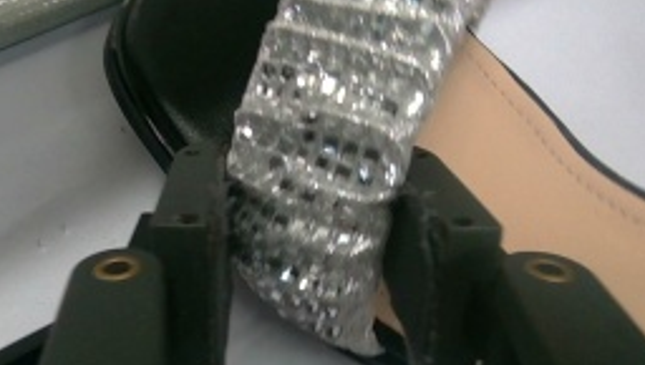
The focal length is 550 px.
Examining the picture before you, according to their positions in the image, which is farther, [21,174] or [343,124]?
[21,174]

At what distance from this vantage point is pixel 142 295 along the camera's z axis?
2.56 inches

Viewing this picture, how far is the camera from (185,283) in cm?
7.4

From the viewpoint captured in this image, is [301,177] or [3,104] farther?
[3,104]

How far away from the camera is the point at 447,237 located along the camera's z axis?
0.253 ft

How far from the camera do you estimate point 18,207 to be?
11.3 cm

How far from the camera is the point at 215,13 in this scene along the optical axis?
0.13 meters

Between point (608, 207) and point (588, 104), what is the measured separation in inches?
1.61

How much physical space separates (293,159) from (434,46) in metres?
0.03

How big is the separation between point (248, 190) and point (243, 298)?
1.30 inches

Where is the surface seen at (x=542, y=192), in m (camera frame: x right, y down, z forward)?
(0.053, 0.003, 0.138)

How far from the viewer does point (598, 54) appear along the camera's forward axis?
0.595 feet

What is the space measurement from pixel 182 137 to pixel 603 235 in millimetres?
101

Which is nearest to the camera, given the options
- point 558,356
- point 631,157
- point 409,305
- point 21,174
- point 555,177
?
point 558,356

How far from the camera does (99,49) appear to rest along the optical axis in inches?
5.32

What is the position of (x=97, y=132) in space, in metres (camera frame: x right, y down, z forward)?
(-0.054, -0.012, 0.125)

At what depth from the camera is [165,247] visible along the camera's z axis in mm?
74

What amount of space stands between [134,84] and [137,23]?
0.01 m

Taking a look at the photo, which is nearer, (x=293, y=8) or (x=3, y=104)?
(x=293, y=8)

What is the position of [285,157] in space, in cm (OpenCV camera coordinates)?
(-0.7, -0.4, 9.5)

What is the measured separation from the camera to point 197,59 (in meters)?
0.12

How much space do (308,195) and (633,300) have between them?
0.270ft

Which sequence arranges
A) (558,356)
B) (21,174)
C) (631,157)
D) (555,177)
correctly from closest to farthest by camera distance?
(558,356) < (21,174) < (555,177) < (631,157)
